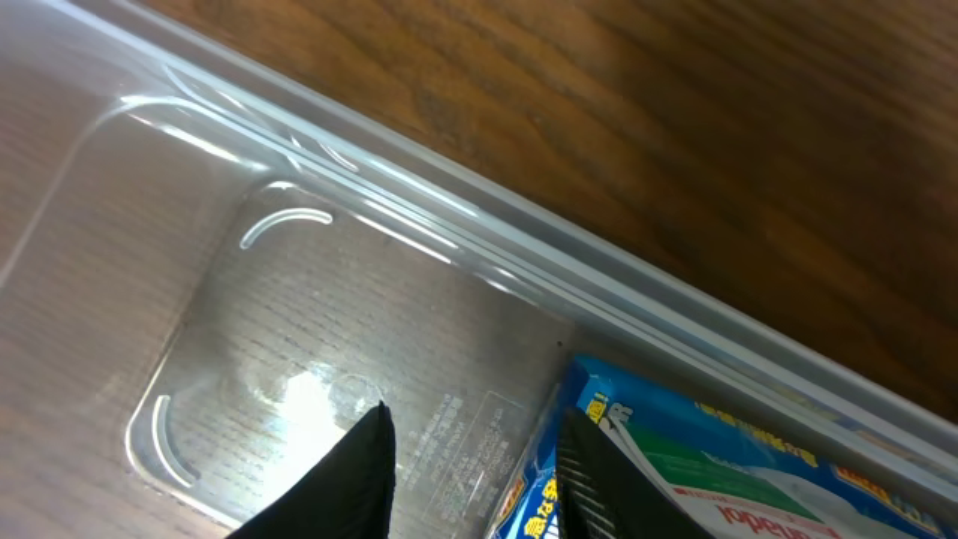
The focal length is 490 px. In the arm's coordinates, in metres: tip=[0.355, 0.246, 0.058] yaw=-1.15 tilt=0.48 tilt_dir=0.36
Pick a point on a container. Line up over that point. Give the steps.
Container: at (271, 271)
Spot straight below the gripper: (468, 382)
Offset right in the picture ≈ -0.066 m
Offset up in the picture ≈ 0.037 m
Picture right, in the arm's axes = (cos(yaw), sin(yaw)) = (cos(-1.15), sin(-1.15)) = (0.408, -0.913)
Picture up, in the arm's axes = (-sin(yaw), cos(yaw)) = (0.913, 0.408)
Move = offset right · picture right + offset up · picture up = -0.066 · (0.408, -0.913) + 0.037 · (0.913, 0.408) = (0.007, 0.075) m
Target = tip + move = (0.355, 0.246) + (0.007, 0.075) = (0.362, 0.321) m
Length of the move = √(0.007² + 0.075²) = 0.075 m
Lined up before moving (within 0.02 m)? 0.075 ≥ 0.02, so no
